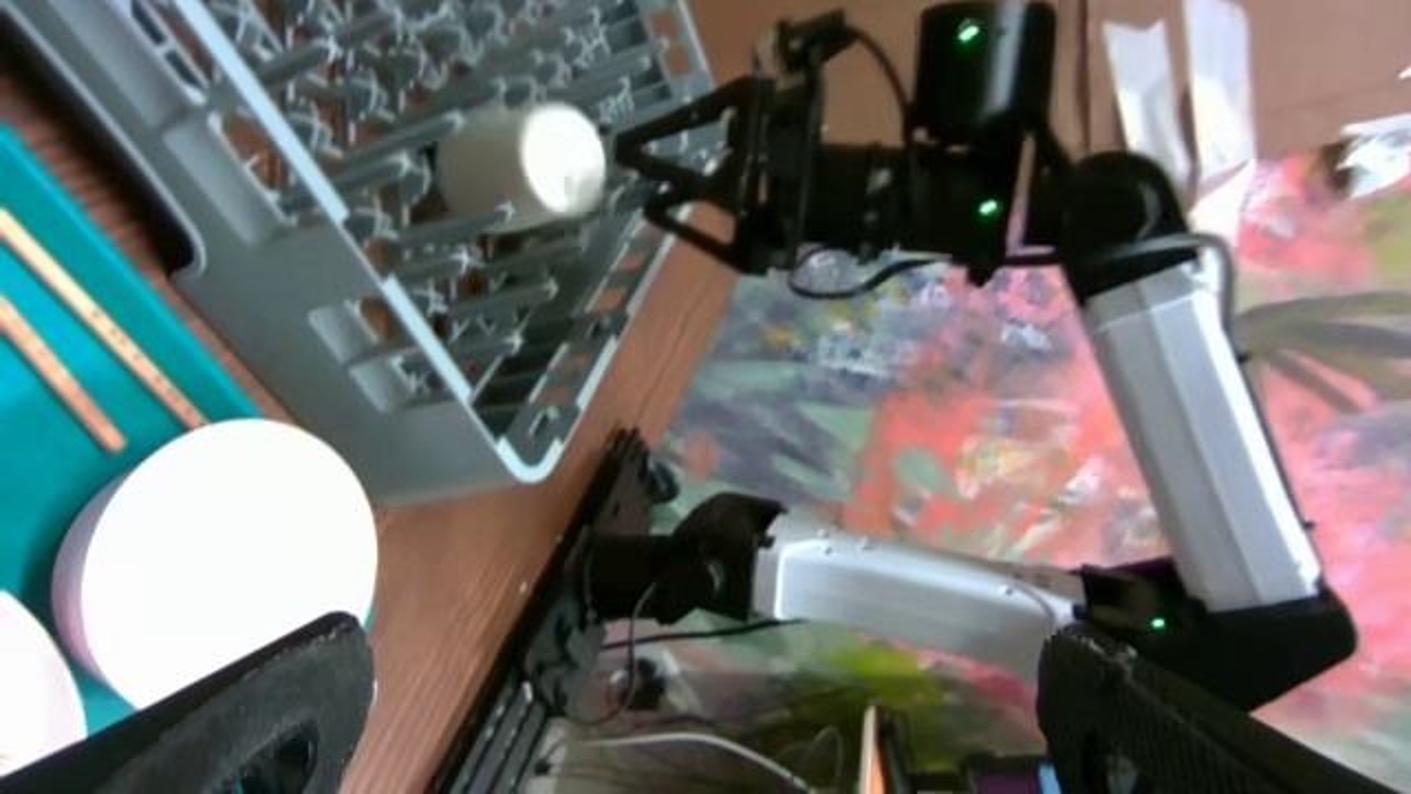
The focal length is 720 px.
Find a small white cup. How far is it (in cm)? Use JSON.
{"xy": [525, 157], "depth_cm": 38.3}
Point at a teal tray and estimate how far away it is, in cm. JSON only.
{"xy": [56, 466], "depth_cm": 27.1}
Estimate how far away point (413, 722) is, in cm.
40.8
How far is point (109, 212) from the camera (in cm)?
29.9
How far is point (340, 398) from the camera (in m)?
0.349
